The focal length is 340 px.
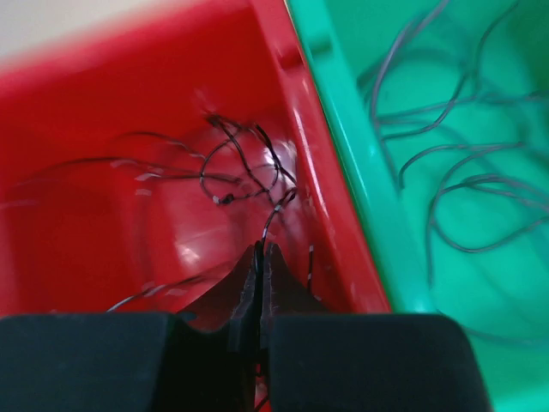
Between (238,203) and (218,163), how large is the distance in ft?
0.09

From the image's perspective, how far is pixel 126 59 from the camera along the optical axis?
0.432ft

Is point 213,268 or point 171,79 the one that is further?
point 213,268

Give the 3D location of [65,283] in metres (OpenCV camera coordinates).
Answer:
(-0.096, 0.034, 0.153)

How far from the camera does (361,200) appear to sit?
107 mm

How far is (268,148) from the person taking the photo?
19.2 centimetres

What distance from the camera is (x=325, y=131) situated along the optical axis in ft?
0.36

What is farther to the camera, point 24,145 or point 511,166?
point 511,166

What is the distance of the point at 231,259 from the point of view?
0.613ft

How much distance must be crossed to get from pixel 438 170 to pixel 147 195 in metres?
0.16

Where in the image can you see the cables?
[244,167]

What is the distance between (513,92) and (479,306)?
11.4 centimetres

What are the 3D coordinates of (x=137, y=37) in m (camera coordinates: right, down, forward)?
(-0.052, -0.064, 0.125)

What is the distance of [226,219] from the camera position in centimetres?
19.0

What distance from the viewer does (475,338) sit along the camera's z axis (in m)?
0.17

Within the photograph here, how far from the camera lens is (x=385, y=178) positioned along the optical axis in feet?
0.35

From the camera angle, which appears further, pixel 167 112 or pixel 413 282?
pixel 167 112

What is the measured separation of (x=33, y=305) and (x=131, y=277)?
0.181 feet
